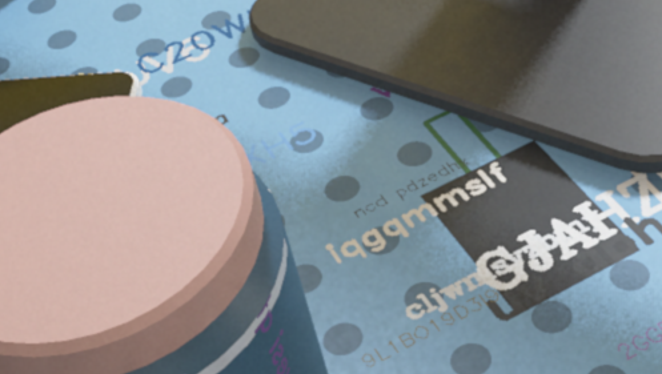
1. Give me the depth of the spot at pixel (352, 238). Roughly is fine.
456 mm
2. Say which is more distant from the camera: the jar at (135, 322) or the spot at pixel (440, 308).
the spot at pixel (440, 308)
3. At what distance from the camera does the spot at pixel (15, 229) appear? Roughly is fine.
276 mm
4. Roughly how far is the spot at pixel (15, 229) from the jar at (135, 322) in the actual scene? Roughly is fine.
44 mm
